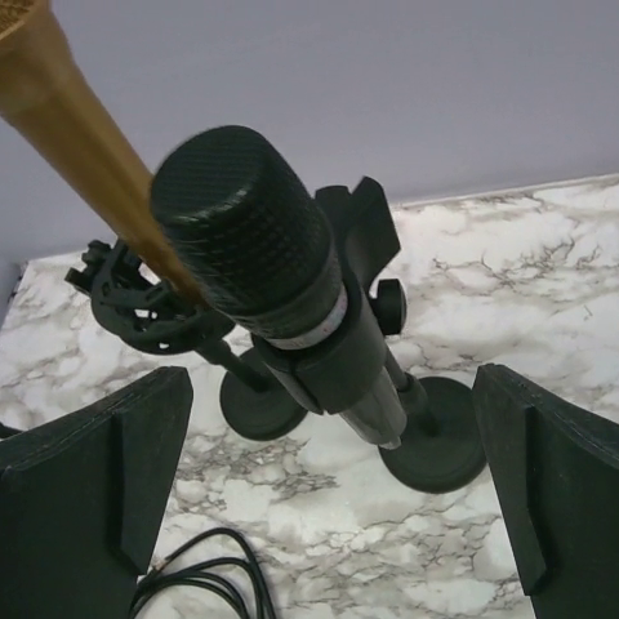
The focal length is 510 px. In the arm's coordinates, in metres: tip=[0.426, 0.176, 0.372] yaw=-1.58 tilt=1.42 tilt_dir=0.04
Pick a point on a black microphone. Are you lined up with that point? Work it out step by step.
Black microphone: at (240, 219)
Where the gripper would land if lowered vertically: (467, 532)
Error right in the picture: about -0.007 m
Error up in the picture: about 0.024 m
Picture right, in the arm's axes = (cos(yaw), sin(yaw)) = (cos(-1.58), sin(-1.58)) = (-0.009, -1.000)
Picture up, in the arm's axes = (-sin(yaw), cos(yaw)) = (1.000, -0.009)
Move = error right * picture right + error up * picture up = -0.007 * (-0.009, -1.000) + 0.024 * (1.000, -0.009) = (0.024, 0.007) m
Target = tip + move = (0.426, 0.176) + (0.024, 0.007) = (0.450, 0.183) m
Length of the move = sqrt(0.024^2 + 0.007^2) = 0.025 m
Lined up (within 0.02 m)? 0.025 >= 0.02, so no
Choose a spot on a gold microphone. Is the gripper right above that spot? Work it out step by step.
Gold microphone: at (3, 50)
Where the gripper would land if lowered vertically: (467, 532)
Error right in the picture: about -0.093 m
Error up in the picture: about 0.103 m
Picture right, in the arm's axes = (cos(yaw), sin(yaw)) = (cos(-1.58), sin(-1.58)) = (-0.009, -1.000)
Picture up, in the arm's axes = (-sin(yaw), cos(yaw)) = (1.000, -0.009)
Move = error right * picture right + error up * picture up = -0.093 * (-0.009, -1.000) + 0.103 * (1.000, -0.009) = (0.104, 0.092) m
Target = tip + move = (0.426, 0.176) + (0.104, 0.092) = (0.530, 0.268) m
Length of the move = sqrt(0.104^2 + 0.092^2) = 0.139 m
Lined up (within 0.02 m)? 0.139 >= 0.02, so no
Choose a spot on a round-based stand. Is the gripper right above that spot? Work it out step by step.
Round-based stand: at (441, 457)
Where the gripper would land if lowered vertically: (467, 532)
Error right in the picture: about -0.014 m
Error up in the picture: about 0.062 m
Picture right, in the arm's axes = (cos(yaw), sin(yaw)) = (cos(-1.58), sin(-1.58)) = (-0.009, -1.000)
Picture up, in the arm's axes = (-sin(yaw), cos(yaw)) = (1.000, -0.009)
Move = error right * picture right + error up * picture up = -0.014 * (-0.009, -1.000) + 0.062 * (1.000, -0.009) = (0.062, 0.013) m
Target = tip + move = (0.426, 0.176) + (0.062, 0.013) = (0.488, 0.189) m
Length of the move = sqrt(0.062^2 + 0.013^2) = 0.063 m
Lined up (within 0.02 m)? 0.063 >= 0.02, so no
